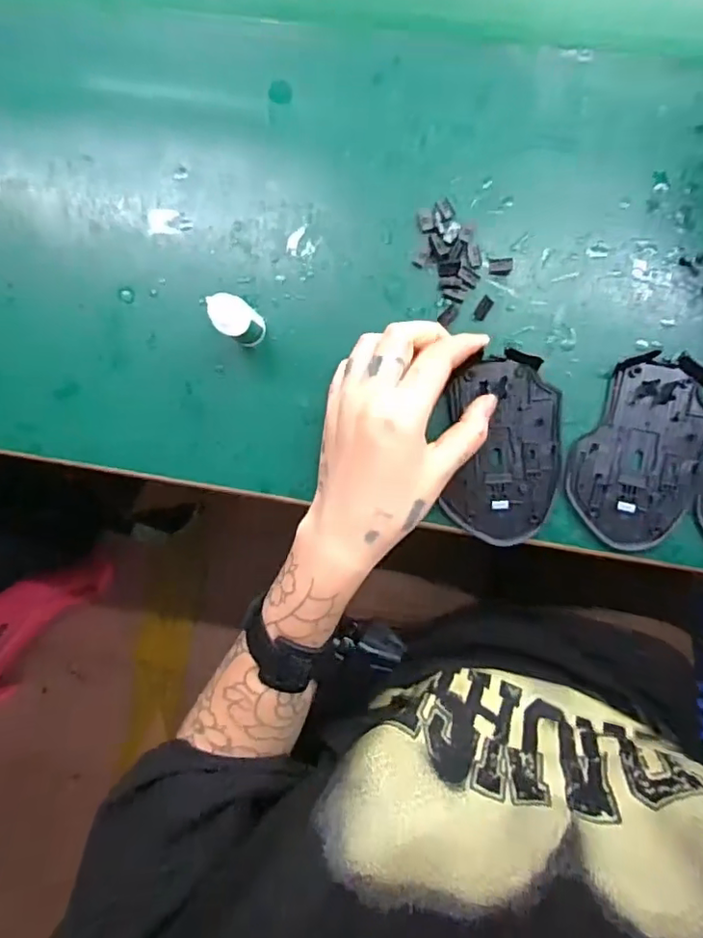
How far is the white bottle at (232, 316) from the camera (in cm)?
34.3
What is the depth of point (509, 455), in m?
0.348
